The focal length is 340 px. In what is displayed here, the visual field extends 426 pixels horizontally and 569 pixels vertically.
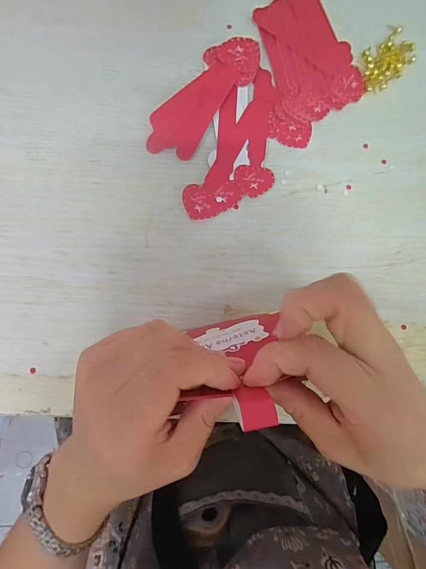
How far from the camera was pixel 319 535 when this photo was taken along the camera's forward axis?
28.3 cm

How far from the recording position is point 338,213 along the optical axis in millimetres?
308

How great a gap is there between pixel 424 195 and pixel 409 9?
191mm

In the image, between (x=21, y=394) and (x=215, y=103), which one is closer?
(x=21, y=394)

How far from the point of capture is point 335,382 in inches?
5.92

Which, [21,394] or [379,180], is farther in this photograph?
[379,180]

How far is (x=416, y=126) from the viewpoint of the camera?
32.3 cm

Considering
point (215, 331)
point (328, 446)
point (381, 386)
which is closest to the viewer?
point (381, 386)

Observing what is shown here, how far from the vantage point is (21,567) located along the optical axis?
0.22 m

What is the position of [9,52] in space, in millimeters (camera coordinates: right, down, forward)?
(-186, -211, 310)

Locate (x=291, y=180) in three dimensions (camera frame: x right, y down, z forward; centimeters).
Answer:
(7.1, -9.3, 30.8)

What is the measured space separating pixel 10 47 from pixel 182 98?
0.543ft

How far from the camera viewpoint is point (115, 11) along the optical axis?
0.32 meters

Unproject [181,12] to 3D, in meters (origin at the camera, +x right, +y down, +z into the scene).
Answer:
(-0.029, -0.256, 0.321)

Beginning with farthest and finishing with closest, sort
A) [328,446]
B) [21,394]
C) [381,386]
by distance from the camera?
[21,394], [328,446], [381,386]

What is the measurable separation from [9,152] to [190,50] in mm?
189

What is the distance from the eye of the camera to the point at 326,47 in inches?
12.81

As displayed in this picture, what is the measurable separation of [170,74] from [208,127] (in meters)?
0.07

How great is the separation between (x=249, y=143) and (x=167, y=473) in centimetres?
26.6

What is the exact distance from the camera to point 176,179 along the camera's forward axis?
0.30 m

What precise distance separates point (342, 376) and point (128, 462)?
0.340ft

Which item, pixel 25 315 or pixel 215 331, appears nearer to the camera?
pixel 215 331

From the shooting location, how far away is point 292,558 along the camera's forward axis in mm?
256
